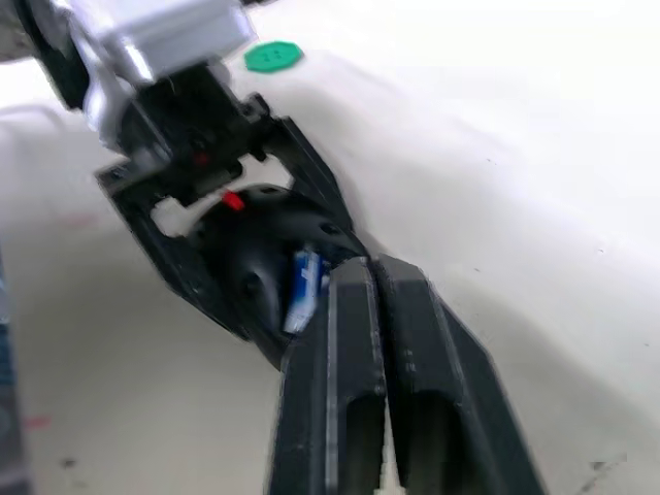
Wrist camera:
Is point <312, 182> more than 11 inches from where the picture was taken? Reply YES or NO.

NO.

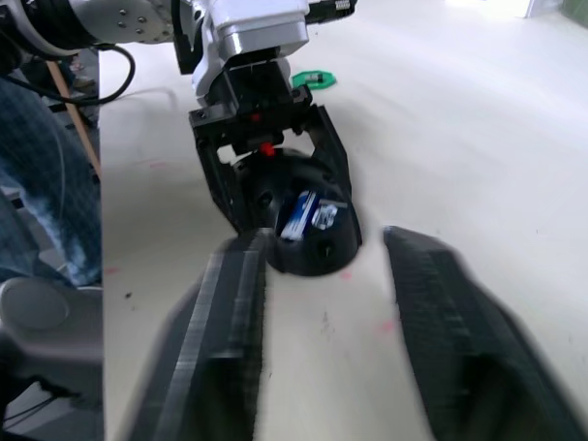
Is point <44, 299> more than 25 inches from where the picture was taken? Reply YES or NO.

NO.

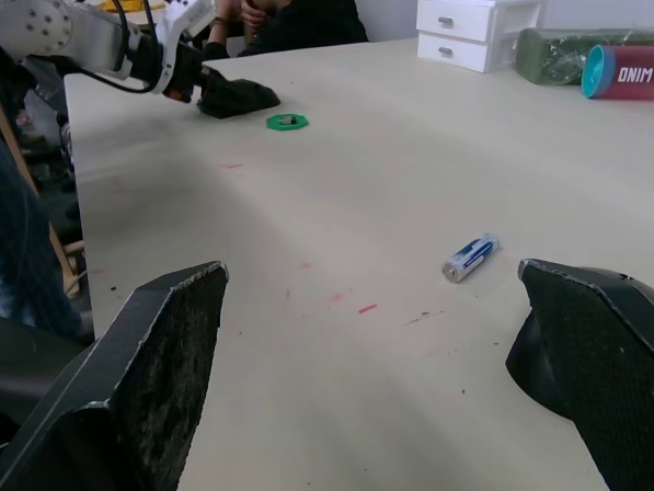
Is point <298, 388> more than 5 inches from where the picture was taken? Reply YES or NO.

YES.

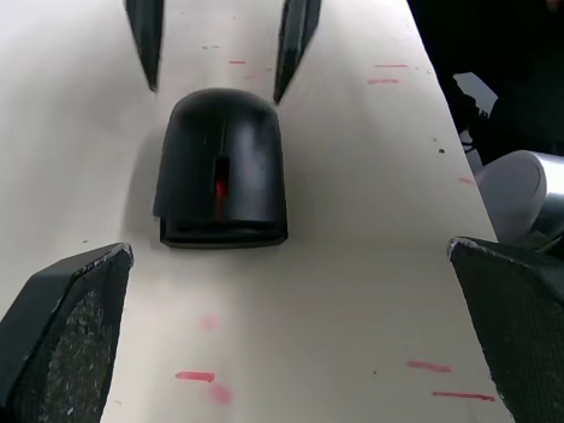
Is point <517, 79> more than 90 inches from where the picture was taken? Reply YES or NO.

NO.

